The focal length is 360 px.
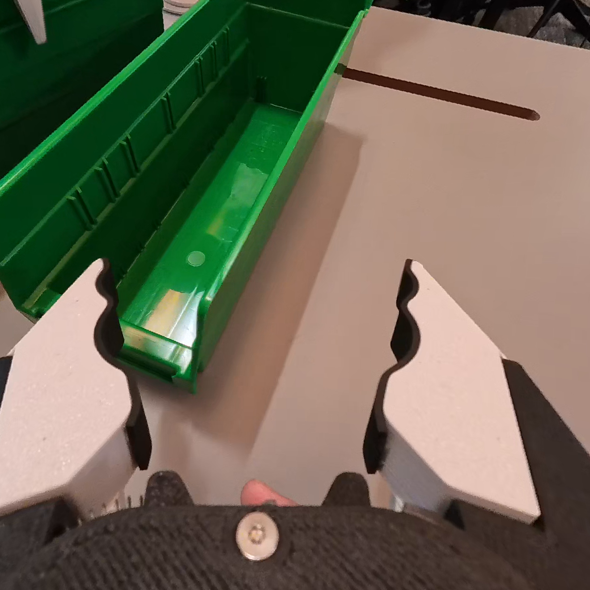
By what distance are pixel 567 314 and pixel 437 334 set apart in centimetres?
23.4

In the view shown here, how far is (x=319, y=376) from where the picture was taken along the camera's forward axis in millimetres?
224

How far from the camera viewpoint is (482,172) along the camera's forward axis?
338 mm

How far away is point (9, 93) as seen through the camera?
20.9 cm

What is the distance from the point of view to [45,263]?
0.166 metres

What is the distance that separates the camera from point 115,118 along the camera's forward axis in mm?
181

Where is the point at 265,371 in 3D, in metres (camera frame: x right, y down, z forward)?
(-0.020, 0.047, 0.220)

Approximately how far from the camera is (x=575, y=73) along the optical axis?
1.448ft

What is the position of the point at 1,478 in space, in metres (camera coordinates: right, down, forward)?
(-0.049, 0.030, 0.055)

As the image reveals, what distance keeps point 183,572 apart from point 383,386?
51 millimetres

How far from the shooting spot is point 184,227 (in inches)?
10.25

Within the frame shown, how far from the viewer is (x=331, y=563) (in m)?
0.049

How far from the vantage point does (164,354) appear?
164 millimetres

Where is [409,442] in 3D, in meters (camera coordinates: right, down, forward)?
(0.020, 0.027, 0.069)
